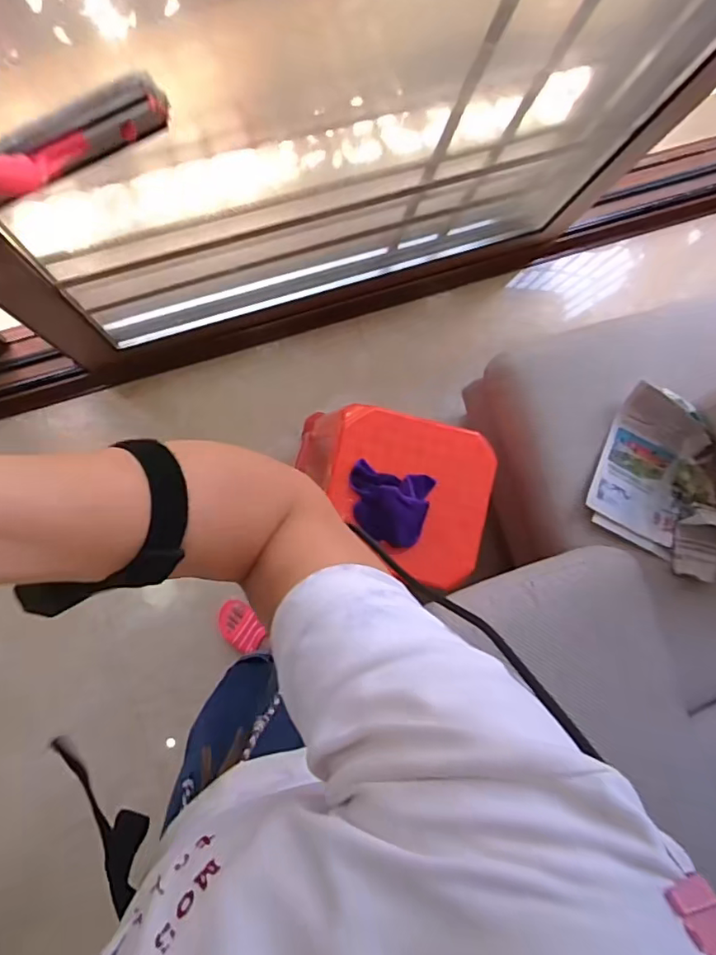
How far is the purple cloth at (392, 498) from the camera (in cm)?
88.8
